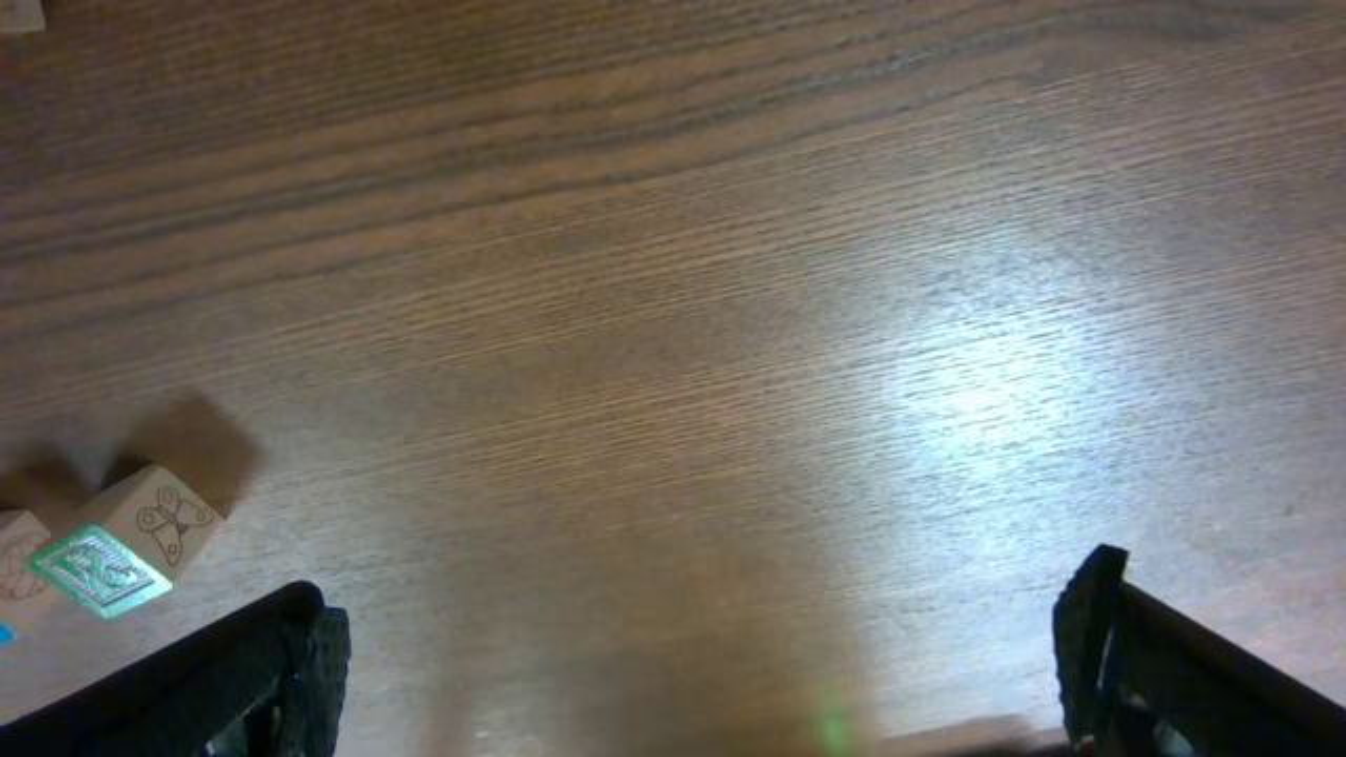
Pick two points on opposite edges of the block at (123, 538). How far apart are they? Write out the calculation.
True size ≈ 3.8 cm
Opposite edges: (89, 503), (171, 588)
Size in pixels = √((171 − 89)² + (588 − 503)²) = 118 px
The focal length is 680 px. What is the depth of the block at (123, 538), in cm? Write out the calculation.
Depth = focal length × true size ÷ size in pixels = 680 × 3.8 ÷ 118 = 21.9 cm
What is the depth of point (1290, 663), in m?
0.301
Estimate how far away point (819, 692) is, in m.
0.294
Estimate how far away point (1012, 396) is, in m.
0.225
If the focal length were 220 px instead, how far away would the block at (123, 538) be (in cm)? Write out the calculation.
Depth = focal length × true size ÷ size in pixels = 220 × 3.8 ÷ 118 = 7.1 cm
